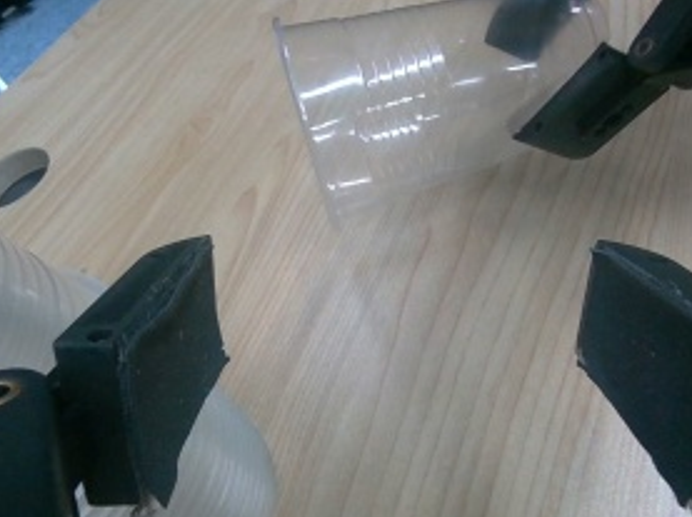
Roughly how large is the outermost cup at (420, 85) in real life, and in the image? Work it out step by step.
Real size ≈ 9.7 cm
Endpoints: (303, 122), (606, 29)
Apparent size = √((606 - 303)² + (122 - 29)²) = 317 px
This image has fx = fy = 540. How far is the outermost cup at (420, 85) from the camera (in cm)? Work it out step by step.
Distance from the camera = focal length · real size / apparent size = 540 · 9.7 / 317 = 16.5 cm
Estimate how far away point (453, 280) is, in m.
0.216
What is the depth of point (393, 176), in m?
0.178
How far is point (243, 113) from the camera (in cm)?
31.1
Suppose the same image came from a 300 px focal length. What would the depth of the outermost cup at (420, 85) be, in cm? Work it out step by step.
Distance from the camera = focal length · real size / apparent size = 300 · 9.7 / 317 = 9.2 cm
